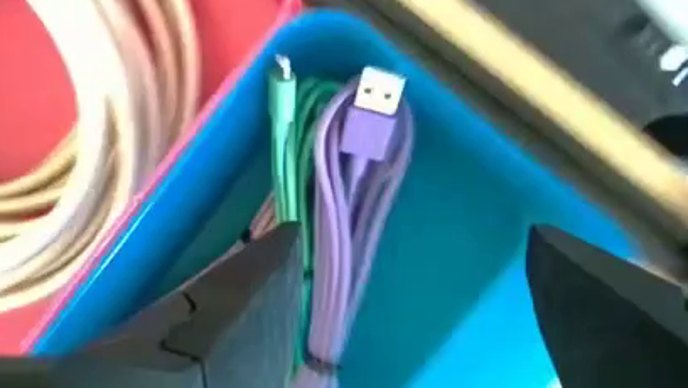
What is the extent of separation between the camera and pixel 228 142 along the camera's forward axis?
0.577ft

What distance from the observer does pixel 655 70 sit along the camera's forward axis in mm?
541

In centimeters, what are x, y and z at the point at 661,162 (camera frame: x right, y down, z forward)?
(12.7, -1.2, 21.1)

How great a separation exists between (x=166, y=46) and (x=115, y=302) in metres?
0.091

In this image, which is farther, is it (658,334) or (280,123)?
(280,123)

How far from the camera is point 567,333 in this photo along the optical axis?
0.293 ft

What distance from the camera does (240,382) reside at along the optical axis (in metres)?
0.072

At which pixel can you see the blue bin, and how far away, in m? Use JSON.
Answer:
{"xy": [508, 272], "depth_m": 0.219}

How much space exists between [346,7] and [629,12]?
0.465m

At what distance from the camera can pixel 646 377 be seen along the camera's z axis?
6.9 cm

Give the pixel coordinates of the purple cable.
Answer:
(356,216)

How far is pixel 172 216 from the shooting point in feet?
0.606

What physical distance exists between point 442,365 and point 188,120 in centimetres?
13.8

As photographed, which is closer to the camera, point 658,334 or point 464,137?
point 658,334

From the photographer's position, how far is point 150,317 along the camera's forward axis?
0.069m

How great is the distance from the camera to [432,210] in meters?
0.218

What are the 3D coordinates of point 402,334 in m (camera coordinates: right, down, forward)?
(0.024, 0.057, 0.228)

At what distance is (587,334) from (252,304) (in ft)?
0.164

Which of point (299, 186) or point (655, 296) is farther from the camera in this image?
point (299, 186)
